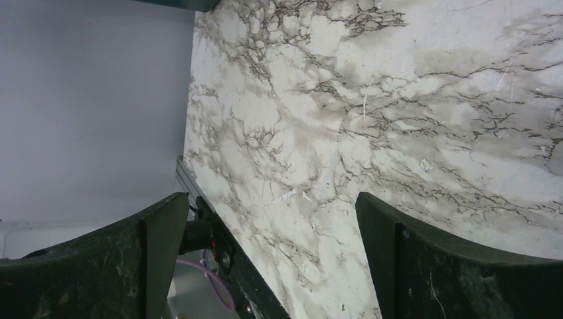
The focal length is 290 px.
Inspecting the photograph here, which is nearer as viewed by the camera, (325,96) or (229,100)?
(325,96)

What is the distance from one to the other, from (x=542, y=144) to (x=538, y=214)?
0.139 feet

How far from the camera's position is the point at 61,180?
2.195 ft

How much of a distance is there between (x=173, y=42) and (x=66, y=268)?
2.350 feet

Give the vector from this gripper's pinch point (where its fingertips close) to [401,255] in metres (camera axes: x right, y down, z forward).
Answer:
(0.046, 0.013, -0.055)

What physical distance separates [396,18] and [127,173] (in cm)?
72.9

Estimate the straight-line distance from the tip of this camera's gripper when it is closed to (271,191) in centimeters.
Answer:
27.1

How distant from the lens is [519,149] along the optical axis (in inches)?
7.03

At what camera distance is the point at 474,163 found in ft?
0.655

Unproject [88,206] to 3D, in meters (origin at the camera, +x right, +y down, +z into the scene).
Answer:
(-0.497, 0.114, 0.727)

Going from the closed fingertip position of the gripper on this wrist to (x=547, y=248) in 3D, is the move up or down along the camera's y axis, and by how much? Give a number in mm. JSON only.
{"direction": "down", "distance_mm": 34}

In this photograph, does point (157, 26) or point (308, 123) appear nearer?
point (308, 123)

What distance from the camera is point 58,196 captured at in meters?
0.679

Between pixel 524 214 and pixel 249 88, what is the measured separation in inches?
14.84

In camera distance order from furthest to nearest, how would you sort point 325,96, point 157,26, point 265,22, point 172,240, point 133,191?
point 133,191 > point 157,26 > point 265,22 > point 325,96 > point 172,240

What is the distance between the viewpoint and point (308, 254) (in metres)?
0.356

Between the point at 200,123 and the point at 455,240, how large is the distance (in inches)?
24.34

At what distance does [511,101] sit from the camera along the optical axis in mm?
181

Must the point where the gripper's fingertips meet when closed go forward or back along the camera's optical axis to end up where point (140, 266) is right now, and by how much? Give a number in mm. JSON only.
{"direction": "back", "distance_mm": 52}

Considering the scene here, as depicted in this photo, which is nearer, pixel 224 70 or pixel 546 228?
pixel 546 228

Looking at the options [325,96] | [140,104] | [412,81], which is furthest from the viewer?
[140,104]

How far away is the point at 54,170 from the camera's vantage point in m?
0.653

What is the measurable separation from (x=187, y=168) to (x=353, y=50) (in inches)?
22.52

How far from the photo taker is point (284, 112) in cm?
38.4

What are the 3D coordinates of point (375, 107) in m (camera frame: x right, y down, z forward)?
(0.085, -0.050, 0.266)

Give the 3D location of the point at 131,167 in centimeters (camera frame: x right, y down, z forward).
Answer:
(-39.8, 1.7, 74.7)

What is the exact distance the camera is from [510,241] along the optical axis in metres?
0.185
